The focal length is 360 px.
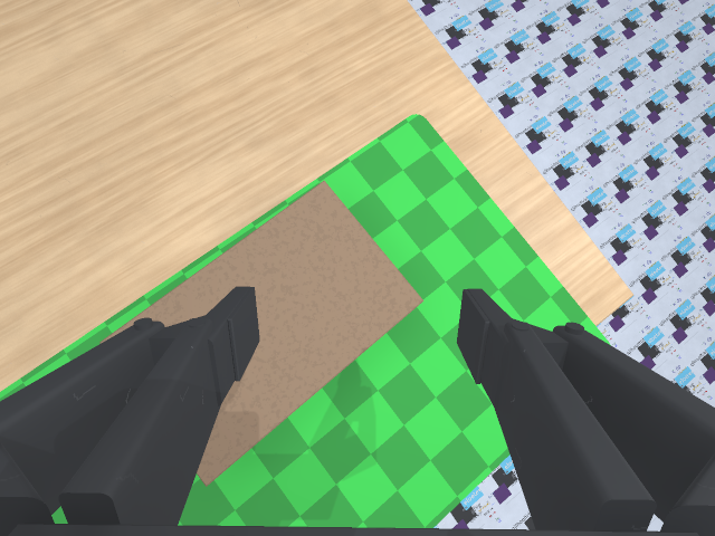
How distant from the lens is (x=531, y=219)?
1.025 ft

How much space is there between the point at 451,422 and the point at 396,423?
1.74 inches

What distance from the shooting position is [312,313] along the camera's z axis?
0.24 metres

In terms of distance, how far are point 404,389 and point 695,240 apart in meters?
1.58

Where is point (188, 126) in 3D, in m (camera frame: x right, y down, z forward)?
(-0.141, -0.118, 0.296)

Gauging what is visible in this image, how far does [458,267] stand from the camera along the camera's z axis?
298 mm

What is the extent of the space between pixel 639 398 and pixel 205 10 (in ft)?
1.32

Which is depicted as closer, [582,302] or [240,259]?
[240,259]

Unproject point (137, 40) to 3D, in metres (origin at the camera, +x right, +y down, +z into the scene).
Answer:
(-0.188, -0.194, 0.304)

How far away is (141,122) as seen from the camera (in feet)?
0.96

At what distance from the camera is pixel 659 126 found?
4.457 ft

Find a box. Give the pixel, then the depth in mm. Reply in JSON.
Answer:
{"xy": [299, 312], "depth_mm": 241}

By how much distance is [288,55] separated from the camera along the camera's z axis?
31.6 centimetres

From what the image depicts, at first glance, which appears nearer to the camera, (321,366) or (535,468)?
(535,468)

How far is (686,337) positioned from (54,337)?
1.67 metres

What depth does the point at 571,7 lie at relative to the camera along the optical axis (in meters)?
1.41

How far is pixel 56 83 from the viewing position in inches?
11.45

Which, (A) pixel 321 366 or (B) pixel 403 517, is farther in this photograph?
(B) pixel 403 517
